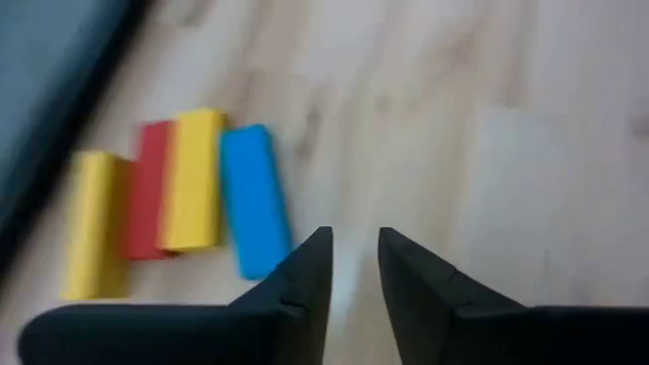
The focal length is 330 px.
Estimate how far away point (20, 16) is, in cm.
22.4
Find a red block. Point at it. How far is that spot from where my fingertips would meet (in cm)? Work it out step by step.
Where the fingertips would meet: pixel (357, 243), depth ≈ 11.0 cm
Red block: pixel (147, 188), depth ≈ 16.0 cm
Forward = object depth - fingertip depth = 16.0 - 11.0 = 5.0 cm
Right of the fingertips ≈ -9.8 cm
Down from the fingertips ≈ -1.8 cm
Straight-line distance = √(forward² + right² + down²) = √(5.0² + (-9.8)² + (-1.8)²) = 11.1 cm
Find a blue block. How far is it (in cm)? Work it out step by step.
Location: (254, 196)
Edges: (226, 208), (282, 196)
Span in the image = √((282 - 226)² + (208 - 196)²) = 57 px
Actual span ≈ 2.6 cm
Depth = focal length × actual span / span in the image = 330 × 2.6 / 57 = 15.1 cm
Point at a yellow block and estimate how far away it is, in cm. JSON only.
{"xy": [97, 265], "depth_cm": 15.3}
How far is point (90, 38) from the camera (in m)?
0.212
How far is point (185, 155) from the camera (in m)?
0.161
